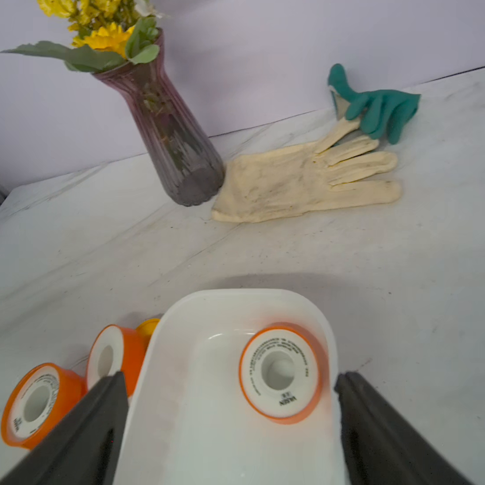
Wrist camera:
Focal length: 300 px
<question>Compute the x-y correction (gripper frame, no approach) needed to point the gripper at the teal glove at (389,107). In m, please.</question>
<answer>right 0.208, then up 0.038</answer>
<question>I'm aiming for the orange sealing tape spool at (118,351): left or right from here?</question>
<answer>left</answer>
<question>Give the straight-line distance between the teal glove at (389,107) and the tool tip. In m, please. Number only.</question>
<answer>0.405</answer>
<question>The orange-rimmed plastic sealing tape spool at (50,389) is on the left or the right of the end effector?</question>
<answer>left</answer>
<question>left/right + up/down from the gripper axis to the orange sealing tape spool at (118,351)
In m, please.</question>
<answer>left 0.114, then down 0.162</answer>
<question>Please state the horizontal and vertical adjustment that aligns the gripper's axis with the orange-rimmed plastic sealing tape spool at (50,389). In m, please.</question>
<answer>left 0.184, then down 0.196</answer>
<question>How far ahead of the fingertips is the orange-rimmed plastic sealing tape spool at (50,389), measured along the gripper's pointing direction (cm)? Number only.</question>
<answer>13.9</answer>
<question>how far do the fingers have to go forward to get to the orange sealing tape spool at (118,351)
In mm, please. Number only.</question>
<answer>156</answer>
